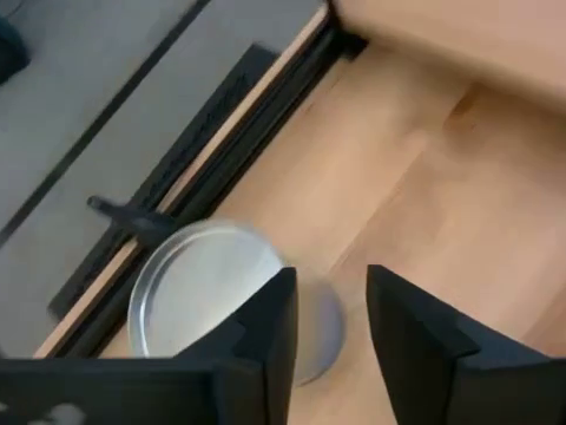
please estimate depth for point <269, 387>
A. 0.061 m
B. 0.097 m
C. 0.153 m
A
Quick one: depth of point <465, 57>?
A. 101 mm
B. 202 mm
B
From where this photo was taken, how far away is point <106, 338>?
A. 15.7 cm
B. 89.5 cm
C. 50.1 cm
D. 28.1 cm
D
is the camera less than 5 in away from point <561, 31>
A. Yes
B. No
B
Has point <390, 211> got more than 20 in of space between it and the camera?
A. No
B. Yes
A
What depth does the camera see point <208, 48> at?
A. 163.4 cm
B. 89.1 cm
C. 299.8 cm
A
